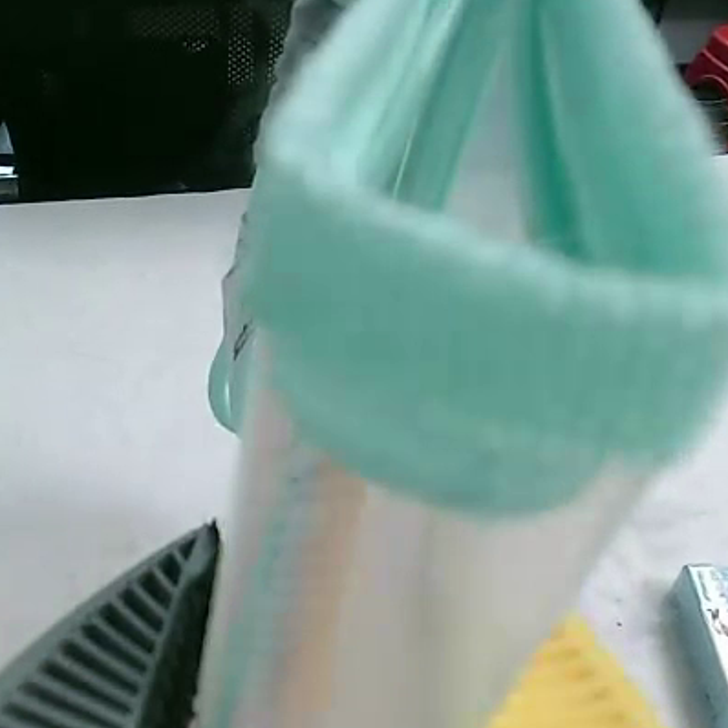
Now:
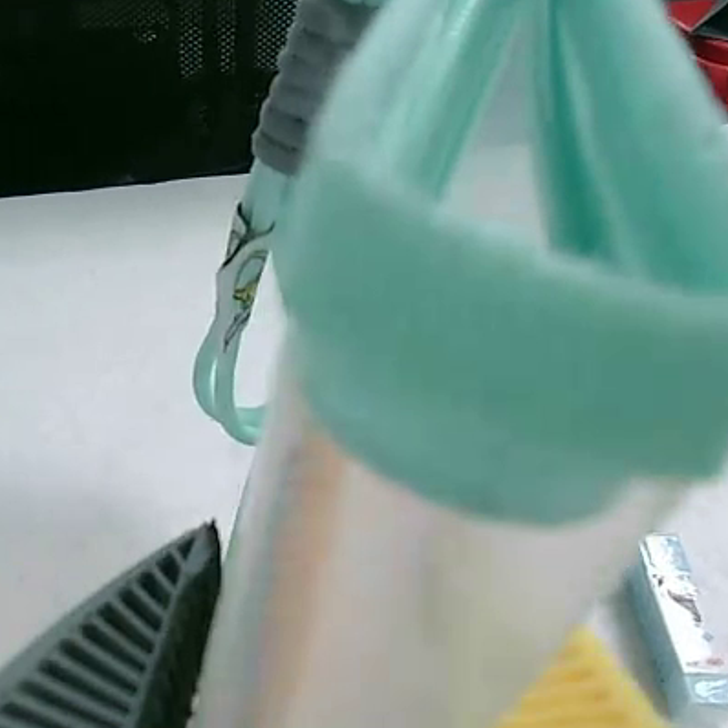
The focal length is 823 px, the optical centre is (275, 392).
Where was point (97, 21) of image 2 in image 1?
[155, 28]
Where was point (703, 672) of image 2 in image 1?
out of view
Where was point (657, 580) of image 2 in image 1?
[711, 614]
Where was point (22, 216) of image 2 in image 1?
[75, 219]
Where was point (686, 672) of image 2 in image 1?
out of view
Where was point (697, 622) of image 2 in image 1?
out of view
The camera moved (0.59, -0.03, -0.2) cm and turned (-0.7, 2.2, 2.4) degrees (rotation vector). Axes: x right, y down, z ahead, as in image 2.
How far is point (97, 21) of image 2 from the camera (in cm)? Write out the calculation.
In image 1: (155, 28)
Lens distortion: small
Corrected for the turn = (155, 28) rotated by (0.7, -2.2, -2.4) degrees = (106, 19)
Disparity in x = 106 - 97 = 9 px, too small to triangulate
Estimated depth ~ 52.7 cm
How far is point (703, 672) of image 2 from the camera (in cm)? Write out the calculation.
In image 1: out of view, so can't triangulate
Estimated depth ~ 23.7 cm
